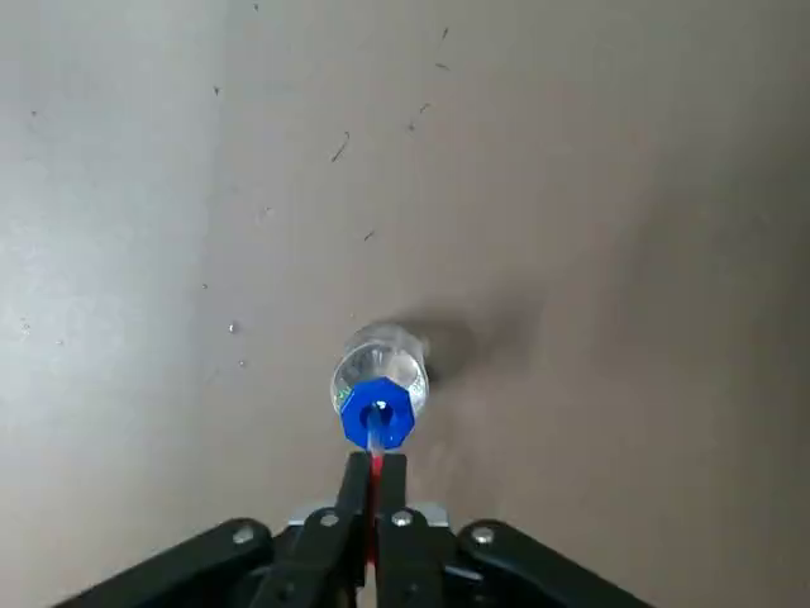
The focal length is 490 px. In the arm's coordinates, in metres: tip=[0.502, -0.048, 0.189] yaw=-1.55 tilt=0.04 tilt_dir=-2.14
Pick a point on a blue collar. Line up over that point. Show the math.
Blue collar: pixel (377, 413)
Where the gripper would land: (383, 396)
Error right in the image: about -0.003 m
Error up in the image: about -0.009 m
Image right, in the arm's axes = (cos(yaw), sin(yaw)) = (cos(-1.55), sin(-1.55)) = (0.021, -1.000)
Image up, in the arm's axes = (-sin(yaw), cos(yaw)) = (1.000, 0.021)
Move = error right * image right + error up * image up = -0.003 * (0.021, -1.000) + (-0.009) * (1.000, 0.021) = (-0.009, 0.003) m
Goal = tip + move = (0.502, -0.048) + (-0.009, 0.003) = (0.493, -0.045) m
Distance to move = sqrt((-0.009)^2 + 0.003^2) = 0.009 m
Lined up to begin with (within 0.02 m)? 0.009 < 0.02, so yes
